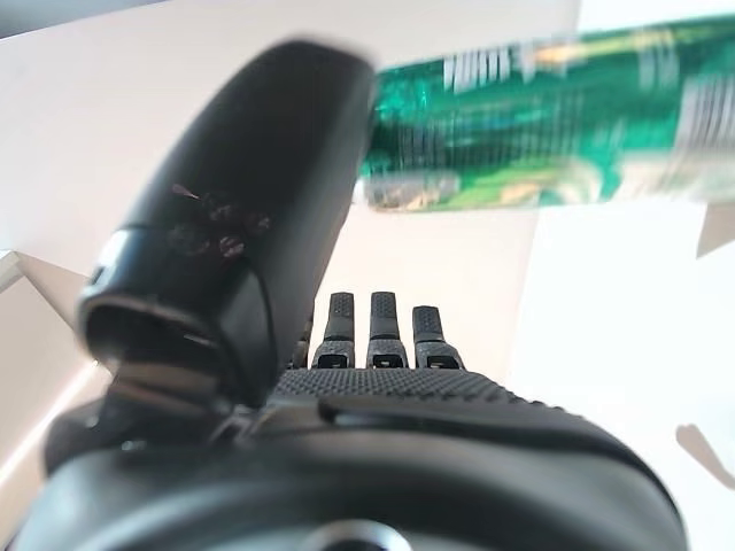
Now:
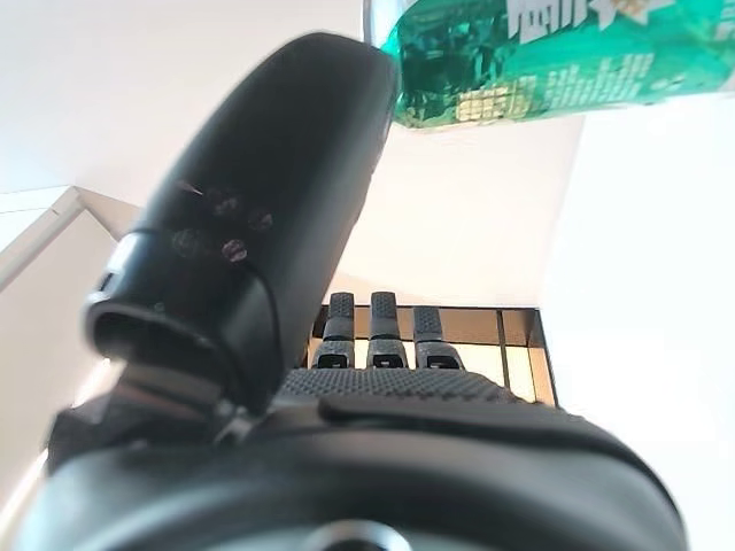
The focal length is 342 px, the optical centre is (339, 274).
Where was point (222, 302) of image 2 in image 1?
on the gripper
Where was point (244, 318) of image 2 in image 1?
on the gripper
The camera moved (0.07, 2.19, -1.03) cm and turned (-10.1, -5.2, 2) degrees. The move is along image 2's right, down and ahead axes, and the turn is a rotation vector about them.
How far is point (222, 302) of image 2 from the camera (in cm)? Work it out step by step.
Match in image 1: it moves with the camera, so can't triangulate
Estimated depth ≈ 5.1 cm
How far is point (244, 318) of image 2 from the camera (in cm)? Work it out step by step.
Match in image 1: it moves with the camera, so can't triangulate
Estimated depth ≈ 5.2 cm
